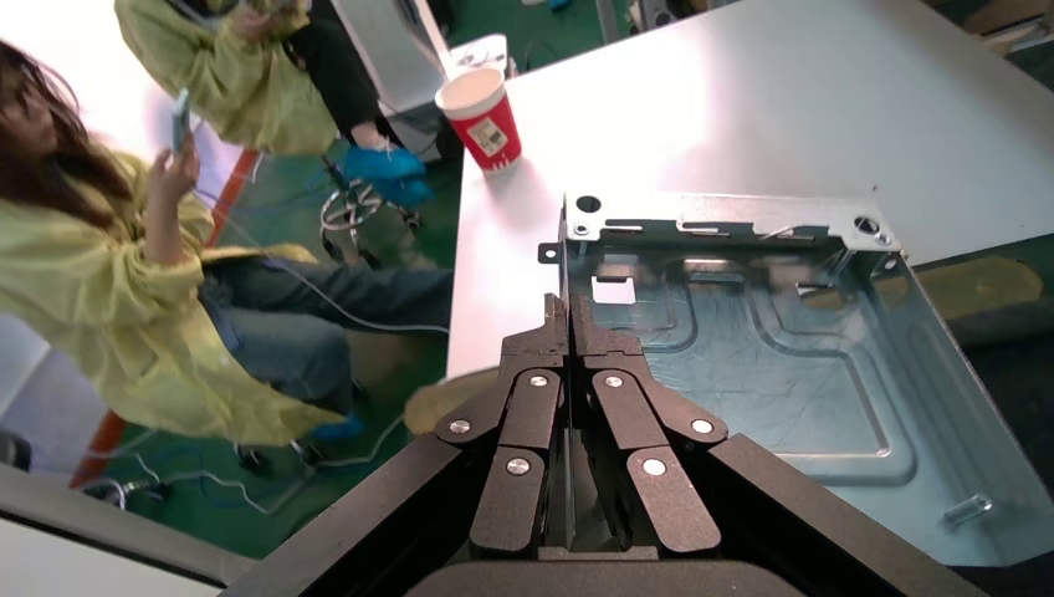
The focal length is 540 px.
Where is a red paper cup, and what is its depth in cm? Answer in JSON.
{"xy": [470, 98], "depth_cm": 64.3}
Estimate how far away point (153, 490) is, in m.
1.662
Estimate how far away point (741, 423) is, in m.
0.164
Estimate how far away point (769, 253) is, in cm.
19.1
